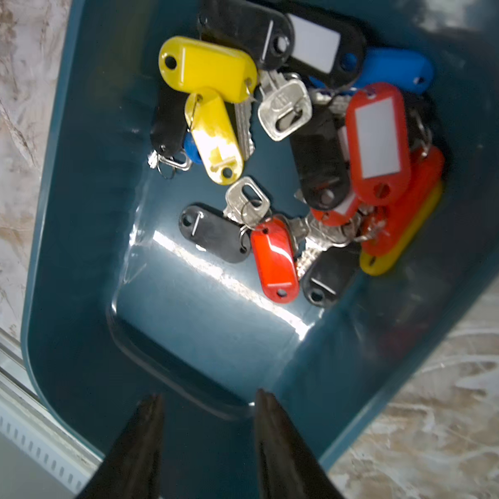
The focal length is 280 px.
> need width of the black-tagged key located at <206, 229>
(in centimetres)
I'd put it at 2.2cm.
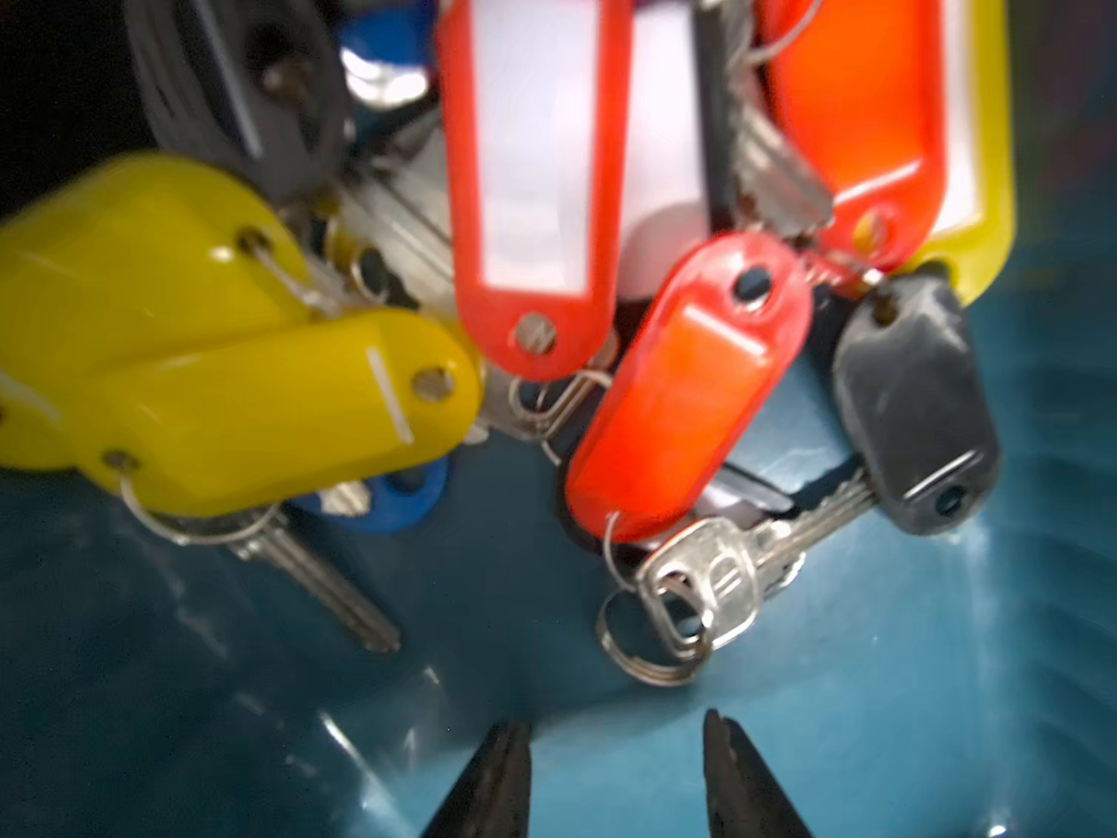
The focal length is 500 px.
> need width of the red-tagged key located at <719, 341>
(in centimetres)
I'd put it at 1.9cm.
